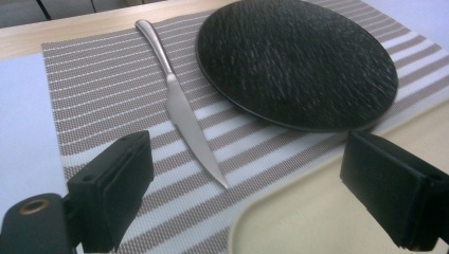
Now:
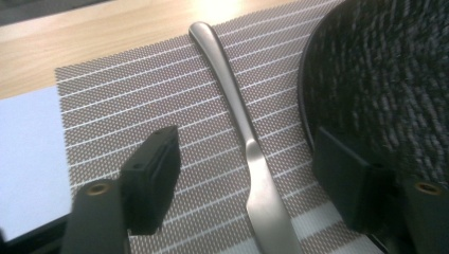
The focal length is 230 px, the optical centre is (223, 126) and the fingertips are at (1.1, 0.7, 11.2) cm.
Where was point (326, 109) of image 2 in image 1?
[213, 54]
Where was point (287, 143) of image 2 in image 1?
[193, 77]
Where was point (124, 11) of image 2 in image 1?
[92, 20]
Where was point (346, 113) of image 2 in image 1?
[226, 57]
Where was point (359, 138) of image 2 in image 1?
[233, 67]
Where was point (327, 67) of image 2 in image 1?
[216, 35]
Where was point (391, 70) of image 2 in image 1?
[257, 39]
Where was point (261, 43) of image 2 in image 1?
[181, 31]
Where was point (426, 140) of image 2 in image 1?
[274, 70]
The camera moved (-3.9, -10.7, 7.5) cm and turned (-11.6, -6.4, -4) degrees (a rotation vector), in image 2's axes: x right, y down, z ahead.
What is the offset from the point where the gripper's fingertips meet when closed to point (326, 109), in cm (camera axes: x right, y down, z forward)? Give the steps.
In image 1: (213, 54)
Lens distortion: small
Without the rotation = (213, 54) rotated by (11.6, 6.4, 4) degrees = (246, -1)
Parallax in y = -1 - 109 = -110 px
Pixels from centre = -1 - 126 = -127 px
Depth = (focal length · move down - pixels from centre · move ahead) / parallax = (230 · (-10.7) - (-127) · 7.5) / (-110) = (-2461 - (-952.5)) / (-110) = -1508.5 / (-110) = 13.7 cm
Right of the camera = (x - centre x) · depth / focal length = (326 - 223) · 13.7 / 230 = 6.1 cm
Down from the camera = (y - centre y) · depth / focal length = (109 - 126) · 13.7 / 230 = -1.0 cm
Offset = (right, down, depth) - fingertips = (6.1, -1.0, 13.7) - (1.1, 0.7, 11.2) = (5.0, -1.7, 2.5) cm
Between the fingers? no
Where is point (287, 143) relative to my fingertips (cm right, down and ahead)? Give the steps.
In image 1: (193, 77)
Lens distortion: small
Without the rotation = (193, 77) rotated by (11.6, 6.4, 4) degrees = (223, 25)
Parallax in y = 25 - 143 = -118 px
Pixels from centre = 25 - 126 = -101 px
Depth = (focal length · move down - pixels from centre · move ahead) / parallax = (230 · (-10.7) - (-101) · 7.5) / (-118) = (-2461 - (-757.5)) / (-118) = -1703.5 / (-118) = 14.4 cm
Right of the camera = (x - centre x) · depth / focal length = (287 - 223) · 14.4 / 230 = 4.0 cm
Down from the camera = (y - centre y) · depth / focal length = (143 - 126) · 14.4 / 230 = 1.1 cm
Offset = (right, down, depth) - fingertips = (4.0, 1.1, 14.4) - (1.1, 0.7, 11.2) = (2.9, 0.4, 3.2) cm
Between the fingers? no
